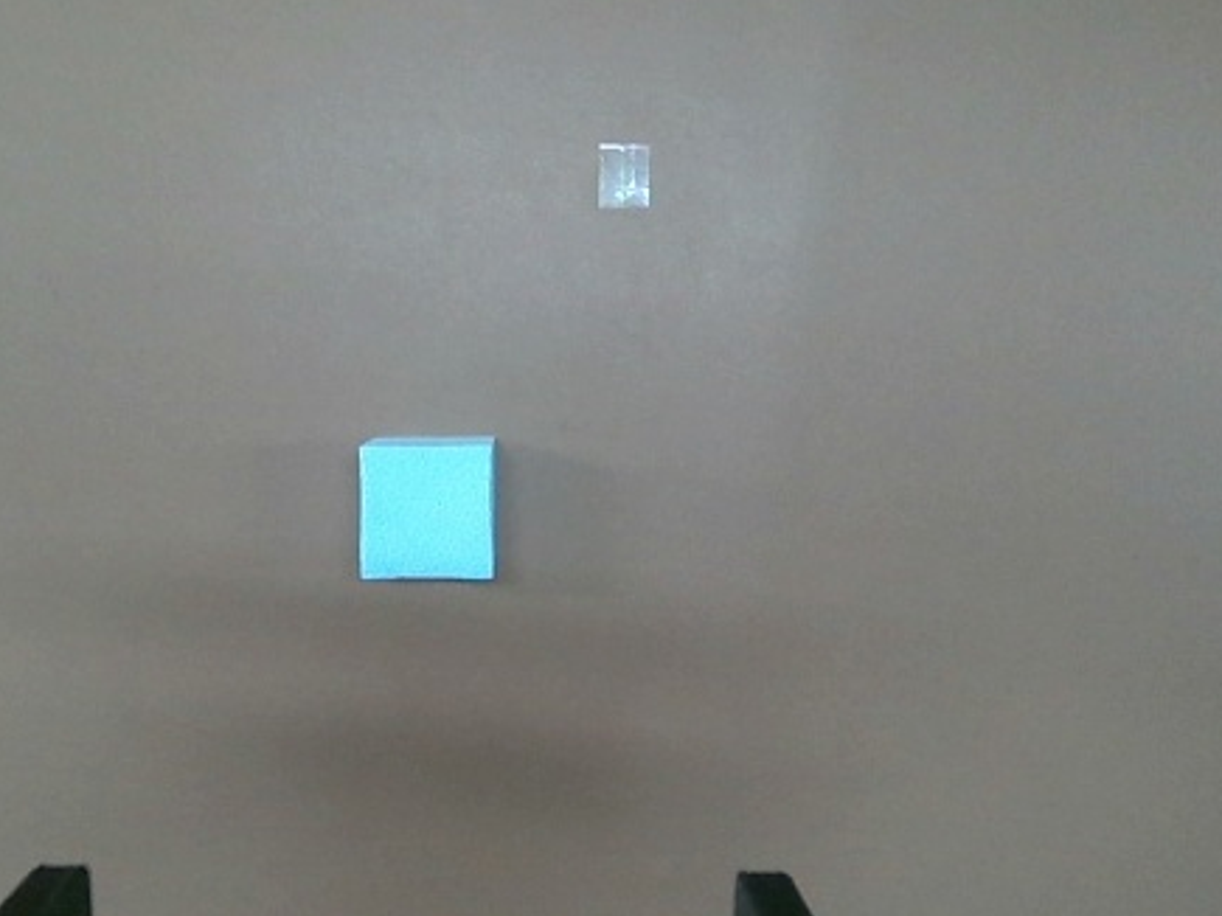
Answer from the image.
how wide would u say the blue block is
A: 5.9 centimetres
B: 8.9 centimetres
A
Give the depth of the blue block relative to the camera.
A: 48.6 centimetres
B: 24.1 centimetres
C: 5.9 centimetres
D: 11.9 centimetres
A
